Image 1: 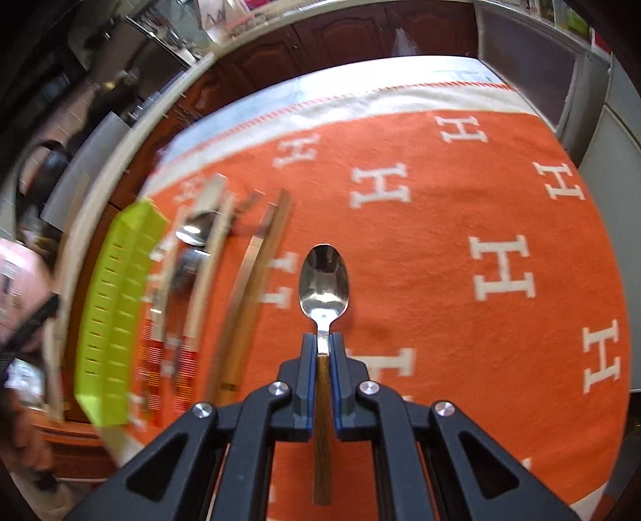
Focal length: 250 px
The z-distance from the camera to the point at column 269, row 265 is 19 cm.
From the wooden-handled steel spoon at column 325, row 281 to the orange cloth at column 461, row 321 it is 9 cm.
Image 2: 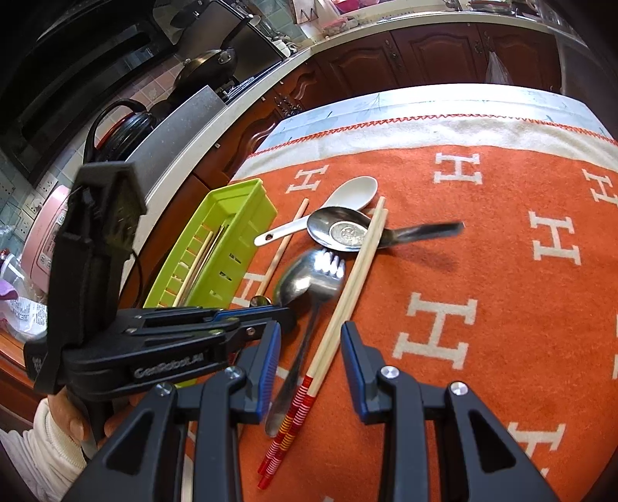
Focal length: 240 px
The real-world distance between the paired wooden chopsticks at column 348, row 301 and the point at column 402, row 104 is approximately 32 cm.
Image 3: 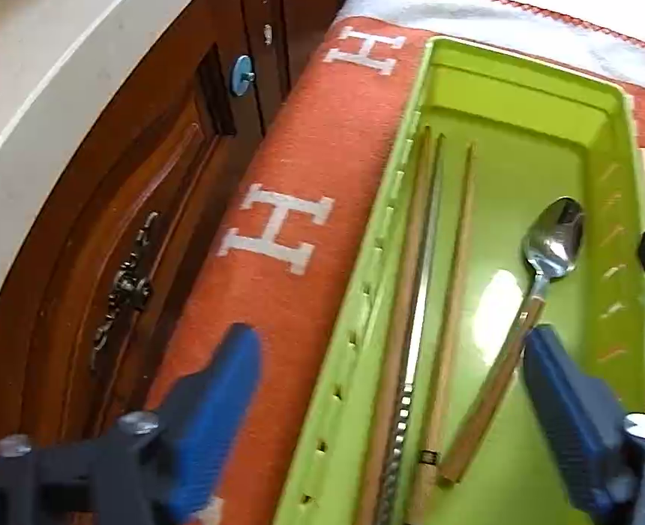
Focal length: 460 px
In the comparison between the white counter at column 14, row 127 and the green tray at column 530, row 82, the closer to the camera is the white counter.
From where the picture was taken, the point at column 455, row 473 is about 16 cm away.
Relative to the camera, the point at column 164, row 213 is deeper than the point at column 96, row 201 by 8 cm.
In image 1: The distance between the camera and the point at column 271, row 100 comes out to 33 cm.
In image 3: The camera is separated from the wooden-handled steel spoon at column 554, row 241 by 20 cm.
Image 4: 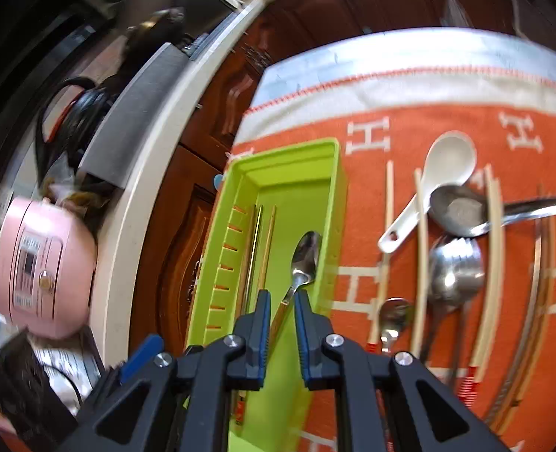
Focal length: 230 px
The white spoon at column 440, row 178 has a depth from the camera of 14 cm.
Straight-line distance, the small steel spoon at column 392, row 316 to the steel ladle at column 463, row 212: 9 cm.
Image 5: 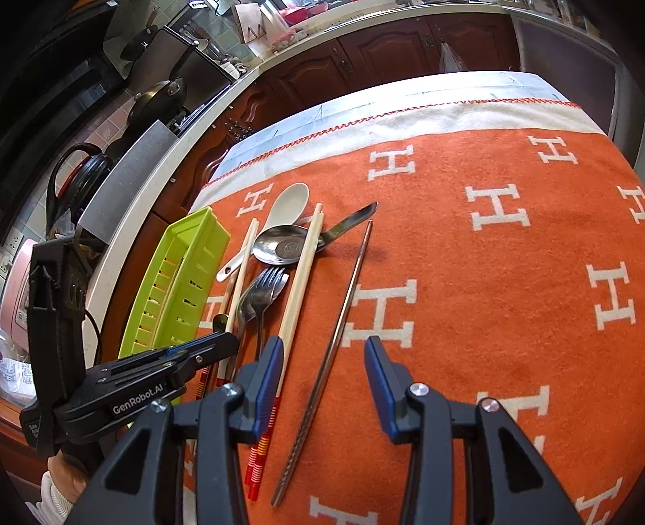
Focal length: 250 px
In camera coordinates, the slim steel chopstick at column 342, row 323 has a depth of 16 cm.
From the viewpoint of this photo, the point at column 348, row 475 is 11 cm away.
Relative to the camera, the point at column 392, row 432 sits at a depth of 7 cm.
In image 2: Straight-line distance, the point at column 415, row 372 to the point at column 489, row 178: 17 cm.
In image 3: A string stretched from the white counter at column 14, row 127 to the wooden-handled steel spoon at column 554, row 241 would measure 23 cm.
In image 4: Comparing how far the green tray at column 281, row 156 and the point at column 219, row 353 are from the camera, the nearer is the point at column 219, row 353.
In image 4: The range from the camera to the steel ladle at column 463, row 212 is 12 cm.
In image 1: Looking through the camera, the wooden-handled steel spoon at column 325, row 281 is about 14 cm away.
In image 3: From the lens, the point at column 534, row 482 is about 16 cm away.
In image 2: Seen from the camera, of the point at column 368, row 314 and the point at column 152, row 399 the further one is the point at column 368, row 314.
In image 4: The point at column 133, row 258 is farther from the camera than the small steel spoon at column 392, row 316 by 12 cm.
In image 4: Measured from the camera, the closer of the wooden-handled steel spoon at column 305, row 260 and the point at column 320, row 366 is the point at column 320, row 366.
